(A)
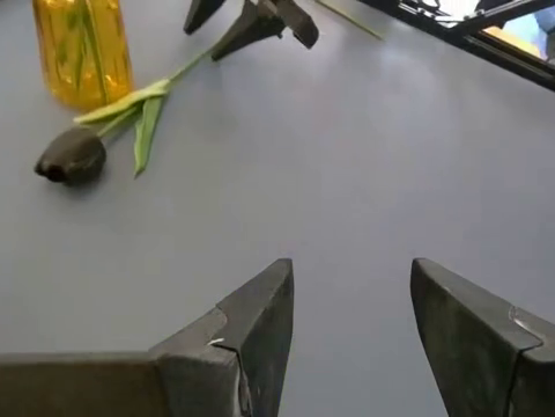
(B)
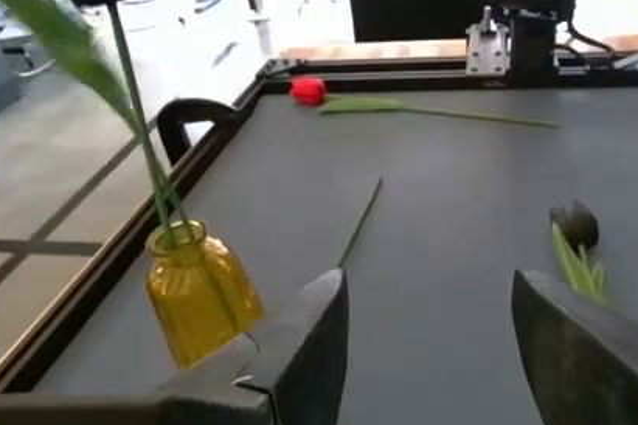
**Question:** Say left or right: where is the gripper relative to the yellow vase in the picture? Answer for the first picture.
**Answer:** Right.

